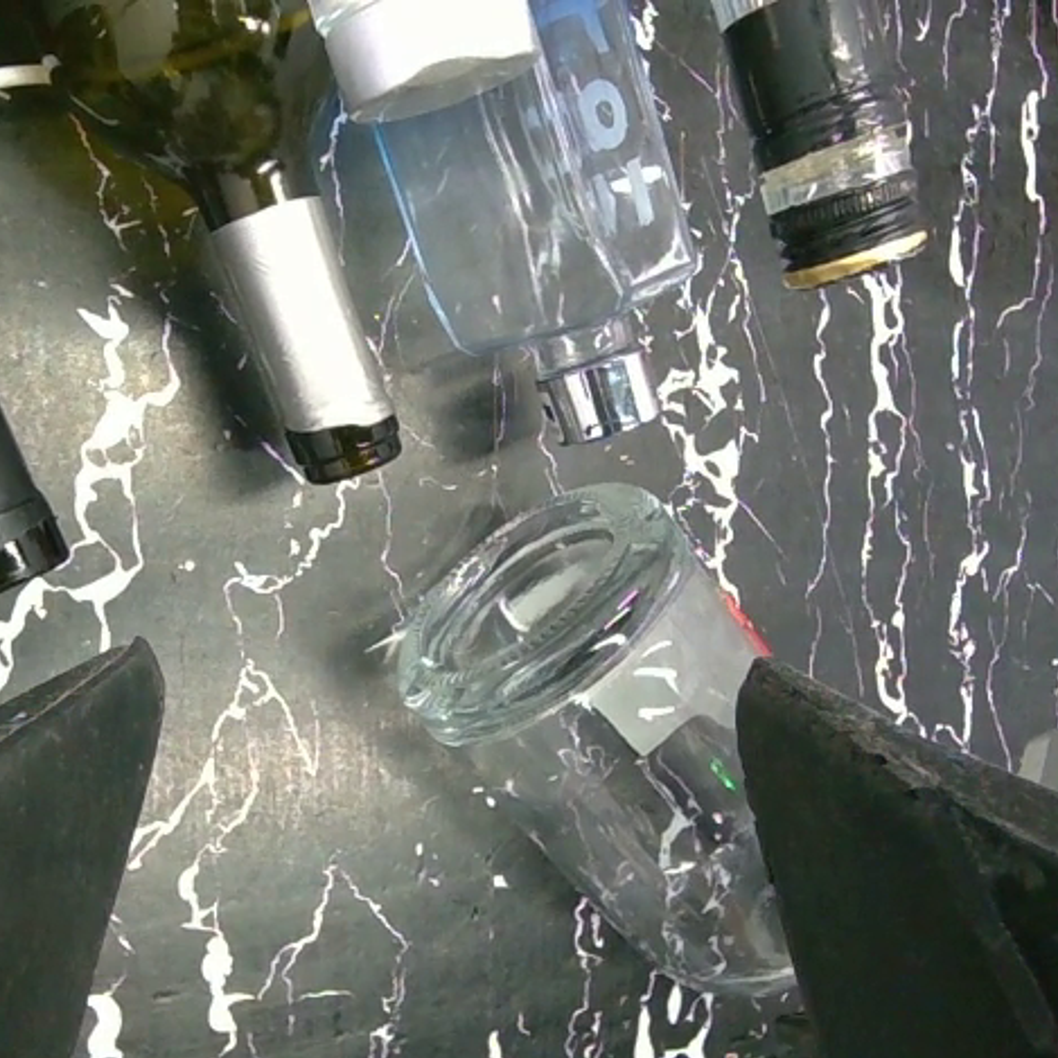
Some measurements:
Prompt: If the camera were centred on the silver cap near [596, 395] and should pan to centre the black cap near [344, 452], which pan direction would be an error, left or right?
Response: right

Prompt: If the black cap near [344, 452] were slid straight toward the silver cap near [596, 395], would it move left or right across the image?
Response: right

